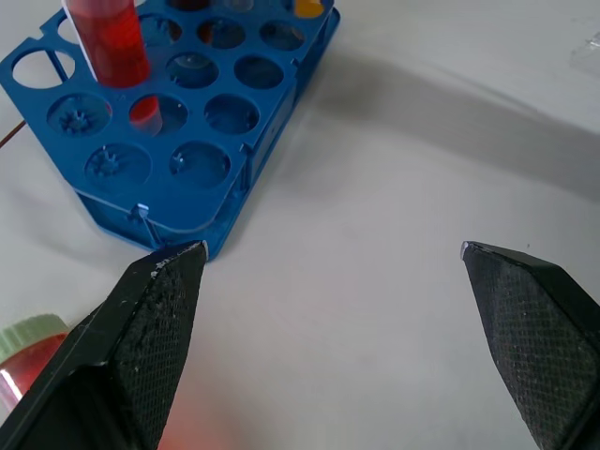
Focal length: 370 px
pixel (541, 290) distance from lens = 2.7 inches
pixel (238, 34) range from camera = 8.6 inches
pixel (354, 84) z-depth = 10.7 inches
